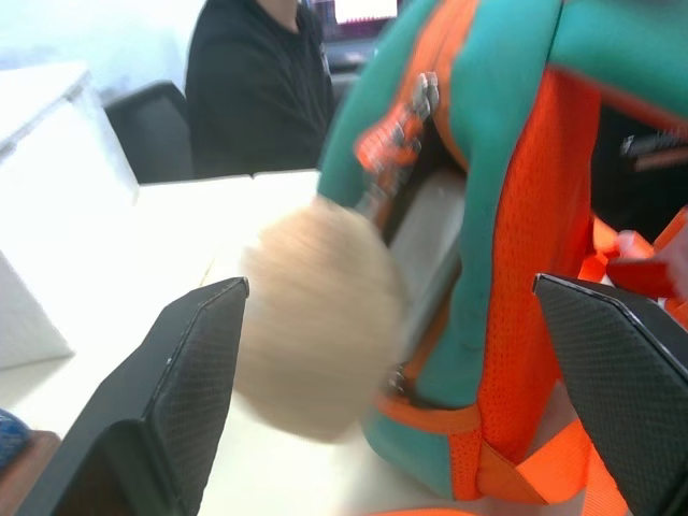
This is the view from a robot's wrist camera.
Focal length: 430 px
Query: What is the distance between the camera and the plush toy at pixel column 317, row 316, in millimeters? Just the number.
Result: 117
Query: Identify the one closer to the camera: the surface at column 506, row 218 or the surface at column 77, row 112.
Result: surface at column 506, row 218
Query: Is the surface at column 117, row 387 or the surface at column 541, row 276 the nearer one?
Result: surface at column 117, row 387
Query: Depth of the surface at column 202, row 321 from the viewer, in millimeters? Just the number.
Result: 75
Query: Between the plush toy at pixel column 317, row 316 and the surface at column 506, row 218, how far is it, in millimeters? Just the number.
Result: 67
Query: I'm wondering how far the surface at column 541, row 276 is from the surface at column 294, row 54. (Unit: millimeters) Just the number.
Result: 887
